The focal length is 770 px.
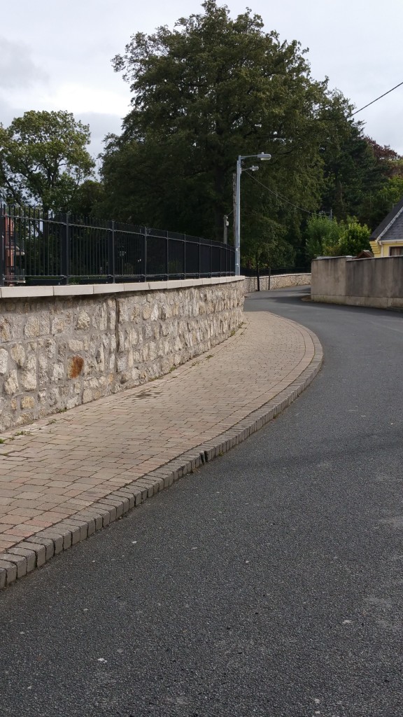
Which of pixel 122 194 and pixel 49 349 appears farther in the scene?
pixel 122 194

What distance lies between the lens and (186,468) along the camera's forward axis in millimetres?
6215

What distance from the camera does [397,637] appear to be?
337cm

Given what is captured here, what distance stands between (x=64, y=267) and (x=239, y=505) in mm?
4193

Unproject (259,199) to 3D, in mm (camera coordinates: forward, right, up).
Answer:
(46281, 3519, 9588)

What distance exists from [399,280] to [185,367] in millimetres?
18678

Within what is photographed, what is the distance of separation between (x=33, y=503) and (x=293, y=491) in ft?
6.24

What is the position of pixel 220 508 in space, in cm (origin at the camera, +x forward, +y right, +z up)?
(533, 13, -104)

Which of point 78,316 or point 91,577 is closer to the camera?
point 91,577

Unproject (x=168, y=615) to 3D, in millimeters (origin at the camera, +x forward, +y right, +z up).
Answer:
(3637, -157, -1217)

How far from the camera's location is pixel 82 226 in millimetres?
9133

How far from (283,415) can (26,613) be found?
17.9 feet

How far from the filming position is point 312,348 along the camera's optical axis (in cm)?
1532

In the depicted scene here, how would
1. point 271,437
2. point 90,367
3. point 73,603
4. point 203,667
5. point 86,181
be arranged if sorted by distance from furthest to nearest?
point 86,181 → point 90,367 → point 271,437 → point 73,603 → point 203,667

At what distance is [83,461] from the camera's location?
20.4ft

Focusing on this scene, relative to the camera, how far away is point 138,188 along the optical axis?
46.2 m

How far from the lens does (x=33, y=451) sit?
659cm

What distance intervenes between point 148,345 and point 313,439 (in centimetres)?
404

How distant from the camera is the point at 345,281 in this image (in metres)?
33.5

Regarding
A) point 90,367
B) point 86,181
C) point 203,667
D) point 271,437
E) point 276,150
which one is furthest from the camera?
point 86,181

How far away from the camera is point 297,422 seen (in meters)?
8.38

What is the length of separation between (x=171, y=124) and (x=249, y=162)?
5140mm

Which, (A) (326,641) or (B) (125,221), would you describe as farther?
(B) (125,221)
